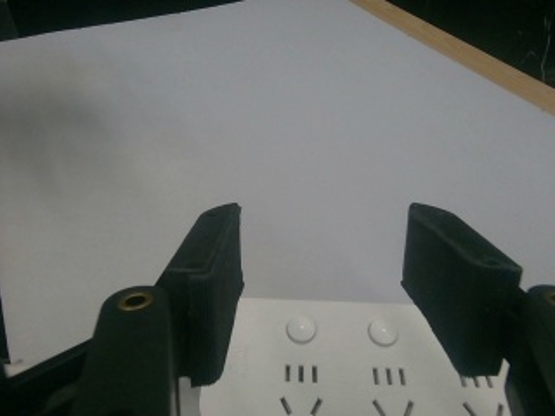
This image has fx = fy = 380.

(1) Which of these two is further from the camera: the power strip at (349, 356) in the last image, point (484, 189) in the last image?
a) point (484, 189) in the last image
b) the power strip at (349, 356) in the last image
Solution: a) point (484, 189) in the last image
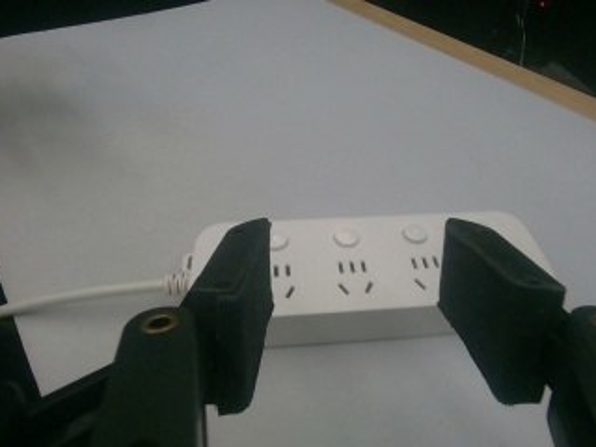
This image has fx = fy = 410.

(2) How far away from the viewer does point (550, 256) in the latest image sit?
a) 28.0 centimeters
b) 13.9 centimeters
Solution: a) 28.0 centimeters
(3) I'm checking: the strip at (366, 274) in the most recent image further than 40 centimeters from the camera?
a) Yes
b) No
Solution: b) No
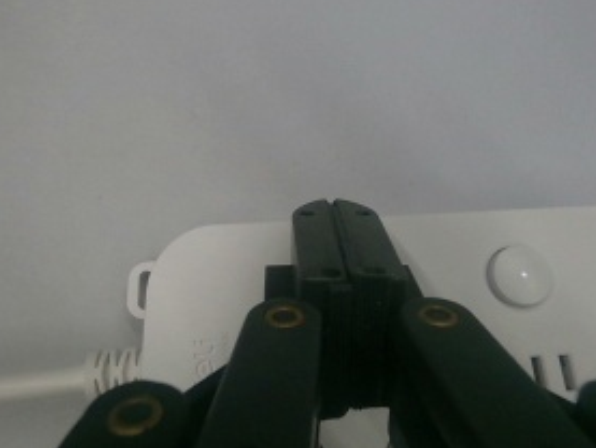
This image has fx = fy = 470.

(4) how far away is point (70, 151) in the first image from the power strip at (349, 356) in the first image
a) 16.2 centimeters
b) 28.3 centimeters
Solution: b) 28.3 centimeters
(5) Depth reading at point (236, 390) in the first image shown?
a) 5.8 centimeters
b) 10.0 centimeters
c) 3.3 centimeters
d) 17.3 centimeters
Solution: d) 17.3 centimeters
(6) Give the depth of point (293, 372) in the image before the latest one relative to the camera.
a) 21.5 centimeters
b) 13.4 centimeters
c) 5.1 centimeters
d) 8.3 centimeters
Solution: a) 21.5 centimeters
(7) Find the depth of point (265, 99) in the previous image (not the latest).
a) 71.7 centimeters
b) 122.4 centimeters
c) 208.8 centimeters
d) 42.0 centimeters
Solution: d) 42.0 centimeters
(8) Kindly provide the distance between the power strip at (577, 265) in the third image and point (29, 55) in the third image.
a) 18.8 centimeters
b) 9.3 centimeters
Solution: a) 18.8 centimeters
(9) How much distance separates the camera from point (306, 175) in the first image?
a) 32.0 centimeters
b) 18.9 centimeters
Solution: a) 32.0 centimeters
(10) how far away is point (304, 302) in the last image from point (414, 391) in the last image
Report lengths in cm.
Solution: 2.0 centimeters
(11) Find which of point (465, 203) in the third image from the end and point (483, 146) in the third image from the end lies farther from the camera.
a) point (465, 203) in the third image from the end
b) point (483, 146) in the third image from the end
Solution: b) point (483, 146) in the third image from the end
